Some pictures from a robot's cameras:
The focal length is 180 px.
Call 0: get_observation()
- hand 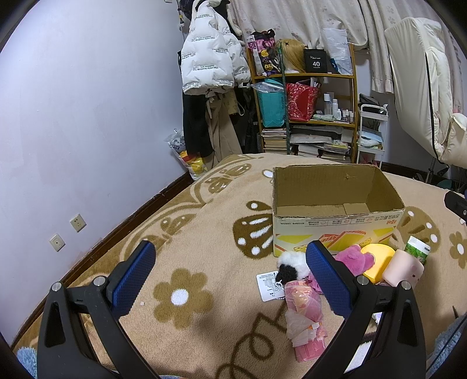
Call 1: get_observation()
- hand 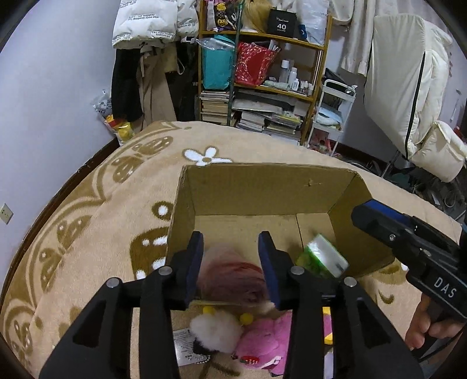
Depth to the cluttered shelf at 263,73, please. Approx. 0.828 m
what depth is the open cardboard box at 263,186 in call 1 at Approx. 0.233 m
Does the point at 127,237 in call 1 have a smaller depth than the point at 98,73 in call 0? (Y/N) Y
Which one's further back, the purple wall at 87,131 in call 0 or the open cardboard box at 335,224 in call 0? The purple wall
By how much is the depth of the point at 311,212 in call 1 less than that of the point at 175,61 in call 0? 0.816 m
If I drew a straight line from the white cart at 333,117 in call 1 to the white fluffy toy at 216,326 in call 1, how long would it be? Approx. 1.101 m
